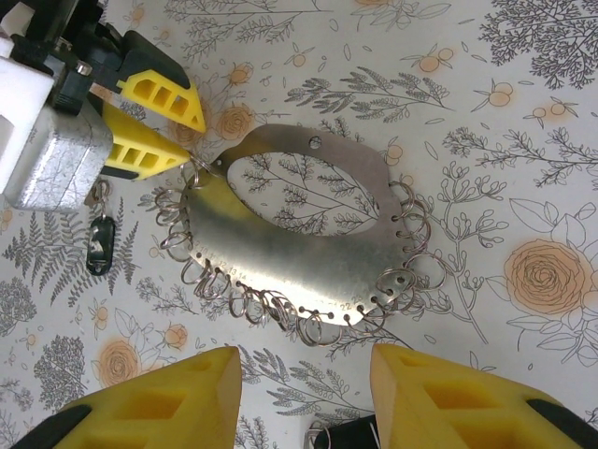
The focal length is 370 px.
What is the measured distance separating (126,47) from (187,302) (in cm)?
16.6

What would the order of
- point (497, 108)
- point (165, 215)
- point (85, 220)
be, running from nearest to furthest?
point (497, 108)
point (165, 215)
point (85, 220)

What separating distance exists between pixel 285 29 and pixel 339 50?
0.048 m

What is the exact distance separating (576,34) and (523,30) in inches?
1.04

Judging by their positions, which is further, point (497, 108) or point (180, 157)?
point (180, 157)

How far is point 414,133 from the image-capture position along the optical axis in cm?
22.6

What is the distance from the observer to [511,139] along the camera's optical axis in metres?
0.207

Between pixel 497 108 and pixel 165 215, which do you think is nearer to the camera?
pixel 497 108

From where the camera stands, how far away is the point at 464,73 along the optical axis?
221 millimetres

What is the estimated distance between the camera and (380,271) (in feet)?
0.722

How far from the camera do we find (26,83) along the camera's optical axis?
0.120m

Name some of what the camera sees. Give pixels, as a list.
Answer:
- keyring (280,248)

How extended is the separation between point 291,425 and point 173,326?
0.107 meters

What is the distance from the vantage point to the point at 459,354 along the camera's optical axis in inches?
7.86

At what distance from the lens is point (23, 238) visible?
1.088 ft

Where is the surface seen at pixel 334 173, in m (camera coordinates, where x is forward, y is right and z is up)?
(0.240, 0.021, 0.033)

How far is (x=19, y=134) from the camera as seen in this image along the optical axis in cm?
12.7

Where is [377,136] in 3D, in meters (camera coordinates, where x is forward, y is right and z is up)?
(0.234, 0.049, 0.056)
